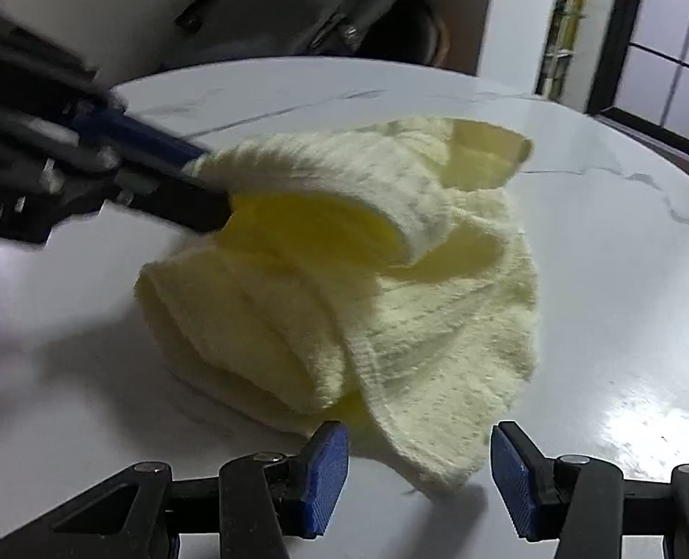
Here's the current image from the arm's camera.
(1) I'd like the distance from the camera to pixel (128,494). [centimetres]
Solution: 8.5 cm
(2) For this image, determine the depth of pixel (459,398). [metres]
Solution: 0.185 m
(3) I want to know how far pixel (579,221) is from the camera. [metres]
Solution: 0.294 m
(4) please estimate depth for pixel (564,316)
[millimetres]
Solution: 228 mm
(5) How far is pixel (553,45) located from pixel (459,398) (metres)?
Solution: 2.457 m
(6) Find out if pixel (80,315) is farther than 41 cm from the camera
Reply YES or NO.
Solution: NO
